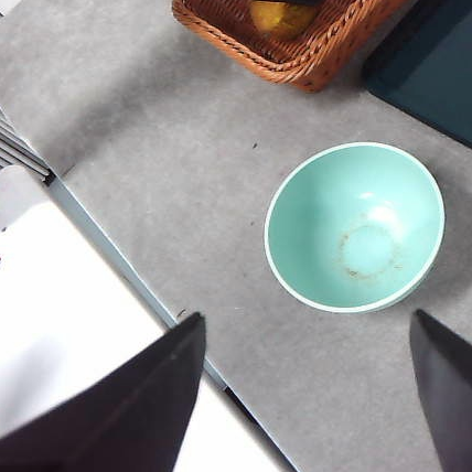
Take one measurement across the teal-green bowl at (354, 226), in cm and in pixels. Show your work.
Real span ≈ 12.0 cm
Edge pixels: (265, 227), (444, 227)
Span in pixels = 444 - 265 = 179 px
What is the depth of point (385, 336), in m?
0.340
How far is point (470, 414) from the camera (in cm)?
8.6
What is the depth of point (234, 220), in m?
0.423
